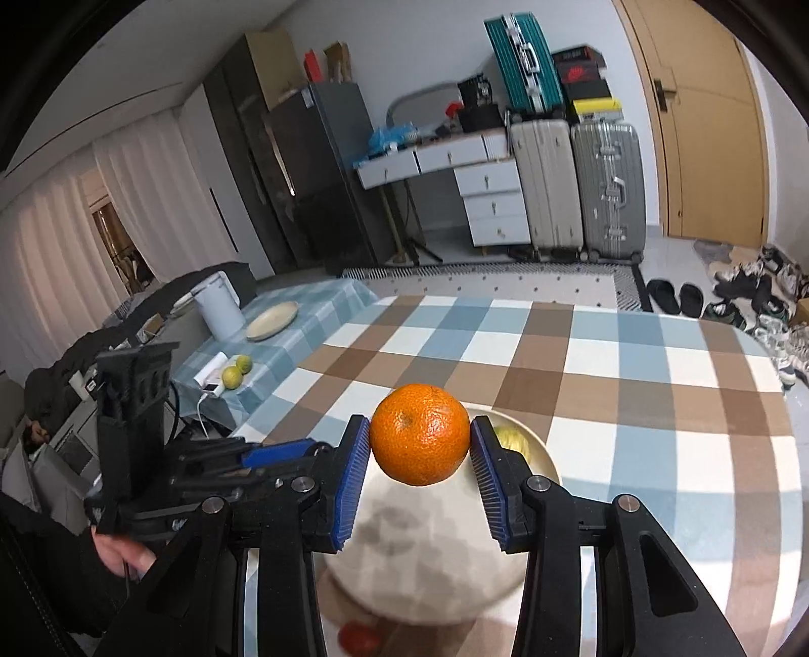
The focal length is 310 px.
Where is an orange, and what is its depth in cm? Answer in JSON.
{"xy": [419, 425], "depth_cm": 11.2}
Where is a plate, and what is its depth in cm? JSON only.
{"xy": [279, 316], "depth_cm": 92.1}
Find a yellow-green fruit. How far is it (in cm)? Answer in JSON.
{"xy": [231, 377], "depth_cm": 65.7}
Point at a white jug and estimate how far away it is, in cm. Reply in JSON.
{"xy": [215, 295], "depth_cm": 91.9}
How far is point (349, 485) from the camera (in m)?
0.083
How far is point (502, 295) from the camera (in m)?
1.395
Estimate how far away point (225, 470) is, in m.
0.185
